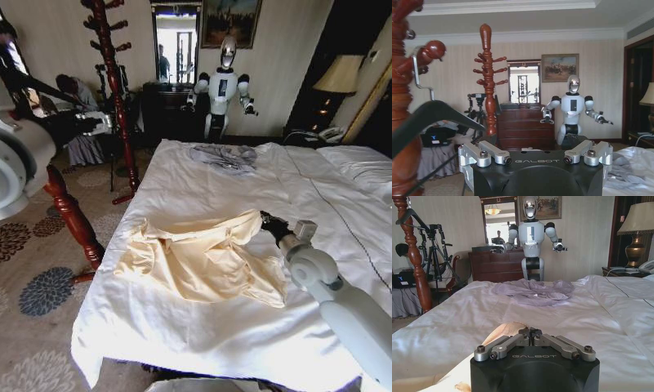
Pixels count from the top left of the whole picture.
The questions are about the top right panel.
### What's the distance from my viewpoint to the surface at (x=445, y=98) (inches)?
That's 144 in.

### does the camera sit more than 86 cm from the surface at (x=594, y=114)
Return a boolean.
true

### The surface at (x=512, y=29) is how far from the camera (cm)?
About 336 cm.

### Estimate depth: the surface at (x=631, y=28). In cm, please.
313 cm from the camera.

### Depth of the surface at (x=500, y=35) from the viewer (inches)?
It's about 138 in away.

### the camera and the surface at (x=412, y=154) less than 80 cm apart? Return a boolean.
true

